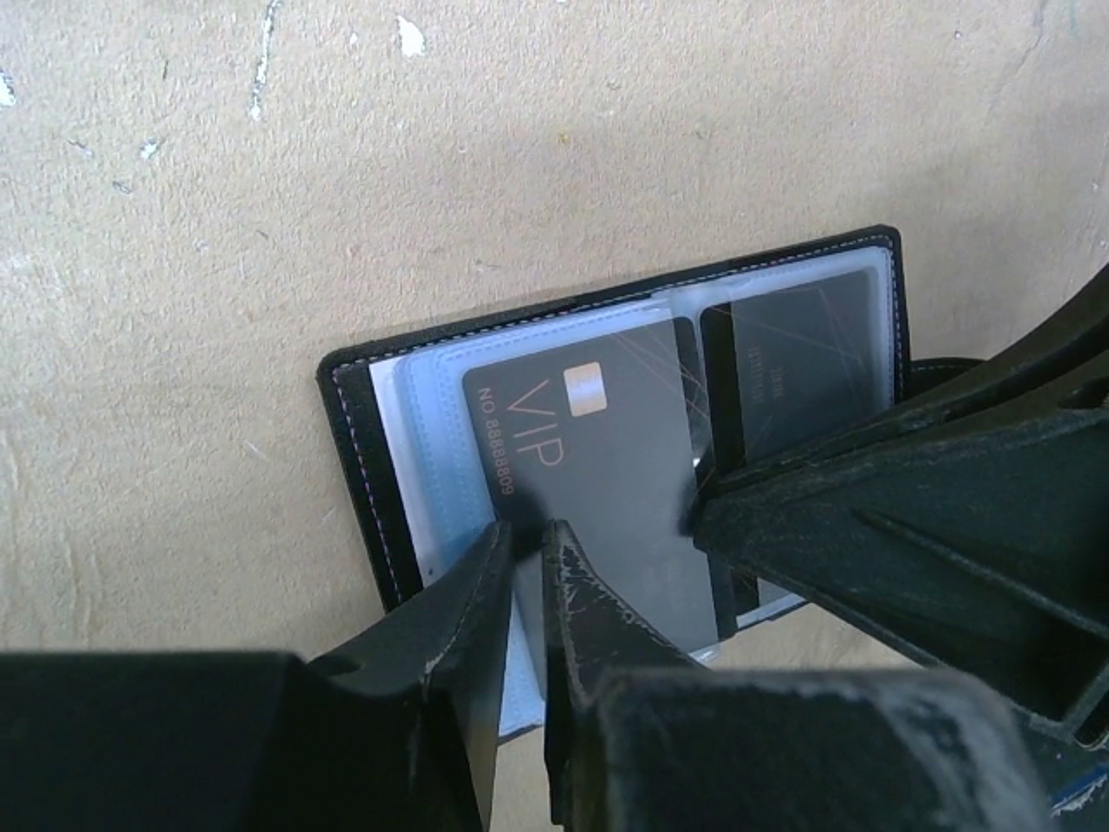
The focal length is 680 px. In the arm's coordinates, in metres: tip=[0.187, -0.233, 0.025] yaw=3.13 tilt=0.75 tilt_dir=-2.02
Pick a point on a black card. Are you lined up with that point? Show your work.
Black card: pixel (586, 429)
Where the gripper would land, going straight down: (506, 516)
Error right in the image ≈ 0.016 m
Error up in the image ≈ 0.022 m
Image right, in the arm's axes = (cos(yaw), sin(yaw)) = (cos(3.13), sin(3.13)) = (-1.000, 0.012)
Image up, in the arm's axes = (-sin(yaw), cos(yaw)) = (-0.012, -1.000)
Move = error right * image right + error up * image up = 0.016 * (-1.000, 0.012) + 0.022 * (-0.012, -1.000) = (-0.016, -0.022) m
Goal = tip + move = (0.187, -0.233) + (-0.016, -0.022) = (0.171, -0.255) m
Distance to move = sqrt((-0.016)^2 + (-0.022)^2) = 0.027 m
Lined up (within 0.02 m)? 0.027 >= 0.02, so no
